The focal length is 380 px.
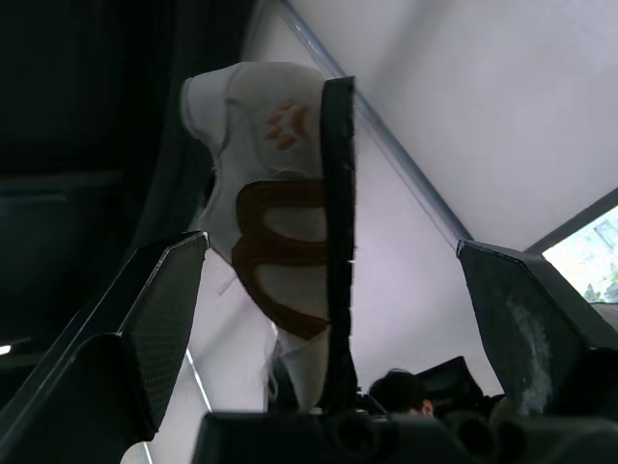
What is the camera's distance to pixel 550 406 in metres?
0.068

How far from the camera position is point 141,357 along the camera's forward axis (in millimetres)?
66

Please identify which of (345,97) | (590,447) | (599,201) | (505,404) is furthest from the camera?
(599,201)

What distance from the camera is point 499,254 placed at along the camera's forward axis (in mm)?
86

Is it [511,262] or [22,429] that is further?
[511,262]

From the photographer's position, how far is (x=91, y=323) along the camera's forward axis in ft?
0.208

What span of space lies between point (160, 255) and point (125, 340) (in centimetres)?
2.3

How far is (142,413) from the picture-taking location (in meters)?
0.071

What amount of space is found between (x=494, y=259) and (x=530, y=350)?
0.074 feet

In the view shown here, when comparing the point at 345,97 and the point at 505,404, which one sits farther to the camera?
the point at 345,97

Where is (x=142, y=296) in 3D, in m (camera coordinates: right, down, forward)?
(-0.030, 0.012, 0.069)

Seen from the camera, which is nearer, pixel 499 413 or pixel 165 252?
pixel 499 413

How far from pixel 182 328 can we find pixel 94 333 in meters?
0.029

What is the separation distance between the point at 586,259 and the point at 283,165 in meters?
1.077

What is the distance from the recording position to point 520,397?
0.076 m

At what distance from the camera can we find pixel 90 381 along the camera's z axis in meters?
0.061

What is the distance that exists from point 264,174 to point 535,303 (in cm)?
8.2

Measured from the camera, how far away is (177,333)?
0.278 feet

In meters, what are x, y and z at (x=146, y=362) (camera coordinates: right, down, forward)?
(-0.030, 0.024, 0.069)

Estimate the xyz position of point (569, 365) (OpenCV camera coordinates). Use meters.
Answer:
(0.045, 0.024, 0.064)

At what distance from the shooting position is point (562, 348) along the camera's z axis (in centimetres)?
6.5

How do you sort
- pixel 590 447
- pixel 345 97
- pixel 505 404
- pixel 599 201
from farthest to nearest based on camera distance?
pixel 599 201 → pixel 345 97 → pixel 505 404 → pixel 590 447
